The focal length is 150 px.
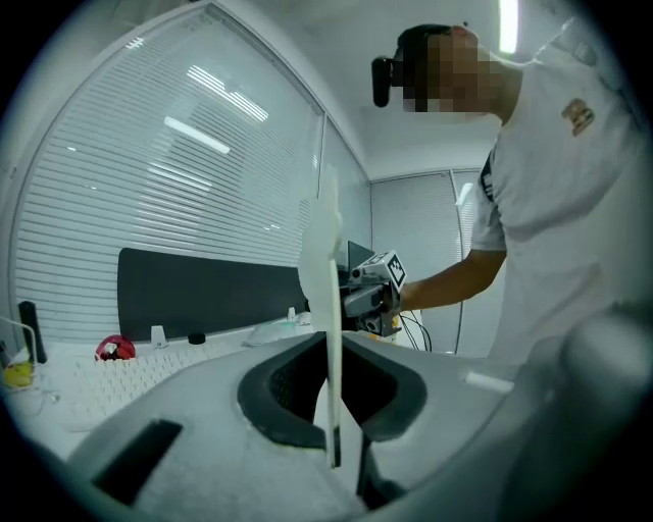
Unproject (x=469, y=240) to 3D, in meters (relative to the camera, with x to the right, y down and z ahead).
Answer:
(1.729, -0.225, 1.452)

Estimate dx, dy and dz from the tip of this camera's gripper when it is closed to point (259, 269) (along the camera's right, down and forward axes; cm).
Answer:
(-27.1, -1.0, 47.0)

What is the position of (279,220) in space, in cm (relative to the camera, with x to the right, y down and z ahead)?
(-23.4, -18.9, 73.4)

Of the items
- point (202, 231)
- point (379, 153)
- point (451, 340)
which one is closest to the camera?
point (202, 231)

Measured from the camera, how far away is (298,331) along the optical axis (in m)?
0.56

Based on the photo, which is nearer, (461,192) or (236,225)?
(236,225)

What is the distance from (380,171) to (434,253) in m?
1.39

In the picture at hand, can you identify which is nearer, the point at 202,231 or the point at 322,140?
the point at 202,231

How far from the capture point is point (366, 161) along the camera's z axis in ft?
6.76

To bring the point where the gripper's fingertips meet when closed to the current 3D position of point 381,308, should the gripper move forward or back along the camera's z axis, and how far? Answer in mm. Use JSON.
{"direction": "forward", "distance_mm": 161}

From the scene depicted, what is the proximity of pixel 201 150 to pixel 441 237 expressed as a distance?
224.0 centimetres

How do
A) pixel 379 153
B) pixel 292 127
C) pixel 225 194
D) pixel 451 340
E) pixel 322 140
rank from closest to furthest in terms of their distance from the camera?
pixel 225 194
pixel 292 127
pixel 322 140
pixel 451 340
pixel 379 153

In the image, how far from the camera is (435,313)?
1.55 meters

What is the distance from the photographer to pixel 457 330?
1.40 meters

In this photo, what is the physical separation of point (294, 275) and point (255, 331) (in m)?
0.33

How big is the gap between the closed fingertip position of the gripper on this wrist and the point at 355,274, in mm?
218

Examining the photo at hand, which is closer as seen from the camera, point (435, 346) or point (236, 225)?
point (236, 225)

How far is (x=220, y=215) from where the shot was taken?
0.49 m

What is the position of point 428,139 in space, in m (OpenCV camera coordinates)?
(1.507, -1.776, 1.689)

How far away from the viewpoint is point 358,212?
66.12 inches

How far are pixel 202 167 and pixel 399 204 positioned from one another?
83.30 inches

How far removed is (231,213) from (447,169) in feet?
7.96

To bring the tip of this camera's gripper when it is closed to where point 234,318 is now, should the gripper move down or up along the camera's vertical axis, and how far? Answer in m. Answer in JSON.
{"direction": "down", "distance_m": 0.161}

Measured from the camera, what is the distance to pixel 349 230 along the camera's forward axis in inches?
57.31

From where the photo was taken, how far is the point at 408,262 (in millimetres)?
1810

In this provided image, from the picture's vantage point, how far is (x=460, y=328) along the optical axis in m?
1.38

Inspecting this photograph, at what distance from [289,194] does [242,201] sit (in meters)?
0.29
